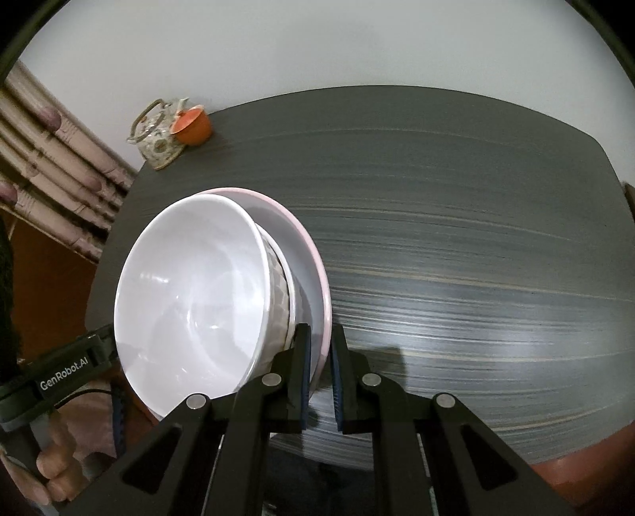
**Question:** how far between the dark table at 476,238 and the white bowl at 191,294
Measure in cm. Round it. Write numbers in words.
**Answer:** twenty-eight centimetres

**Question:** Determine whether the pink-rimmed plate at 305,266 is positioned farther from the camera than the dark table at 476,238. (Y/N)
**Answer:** N

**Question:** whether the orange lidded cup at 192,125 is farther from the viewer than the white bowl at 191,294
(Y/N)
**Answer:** Y

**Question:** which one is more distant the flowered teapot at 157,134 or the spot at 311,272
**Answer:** the flowered teapot at 157,134

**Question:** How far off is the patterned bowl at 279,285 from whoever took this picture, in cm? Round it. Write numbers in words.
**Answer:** ten centimetres

